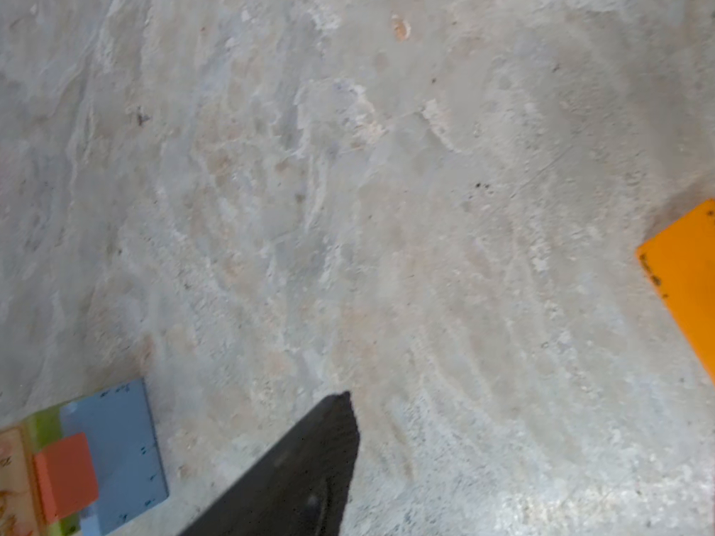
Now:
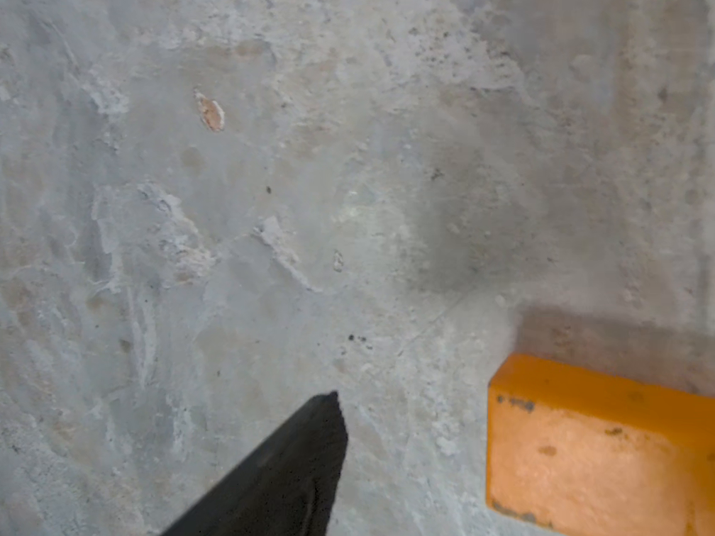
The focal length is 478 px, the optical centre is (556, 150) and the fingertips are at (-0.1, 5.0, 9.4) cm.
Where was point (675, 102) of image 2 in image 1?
out of view
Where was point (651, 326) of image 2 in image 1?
[695, 169]
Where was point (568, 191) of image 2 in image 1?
[647, 77]
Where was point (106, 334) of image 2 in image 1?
[285, 190]
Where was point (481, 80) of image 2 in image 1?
[595, 6]
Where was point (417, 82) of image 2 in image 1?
[551, 7]
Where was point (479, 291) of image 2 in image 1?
[577, 148]
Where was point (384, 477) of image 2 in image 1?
[488, 292]
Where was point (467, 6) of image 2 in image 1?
out of view
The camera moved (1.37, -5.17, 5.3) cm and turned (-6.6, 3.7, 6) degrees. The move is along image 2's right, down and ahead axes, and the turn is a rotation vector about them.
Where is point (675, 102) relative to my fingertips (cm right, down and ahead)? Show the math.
In image 1: out of view, so can't triangulate
Estimated depth: about 9.6 cm
Right of the camera = (x - centre x) * depth / focal length = (675 - 556) * 9.6 / 478 = 2.4 cm
Down from the camera = (y - centre y) * depth / focal length = (102 - 150) * 9.6 / 478 = -1.0 cm
Offset = (right, down, depth) - fingertips = (2.4, -1.0, 9.6) - (-0.1, 5.0, 9.4) = (2.5, -6.0, 0.2) cm
If I closed now, would that point be between the fingertips? no
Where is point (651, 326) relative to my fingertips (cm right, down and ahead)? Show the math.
In image 1: (695, 169)
Lens distortion: small
Without the rotation = (695, 169) rotated by (6.6, -3.7, -6) degrees = (661, 101)
Parallax in y = 101 - 326 = -225 px
Pixels from centre = 101 - 150 = -49 px
Depth = (focal length * move down - pixels from centre * move ahead) / parallax = (478 * (-5.17) - (-49) * 5.3) / (-225) = (-2471.26 - (-259.7)) / (-225) = -2211.56 / (-225) = 9.8 cm
Right of the camera: about 2.0 cm
Down from the camera: about 3.4 cm
Offset = (right, down, depth) - fingertips = (2.0, 3.4, 9.8) - (-0.1, 5.0, 9.4) = (2.1, -1.6, 0.4) cm
If I closed now, would that point be between the fingertips? maybe
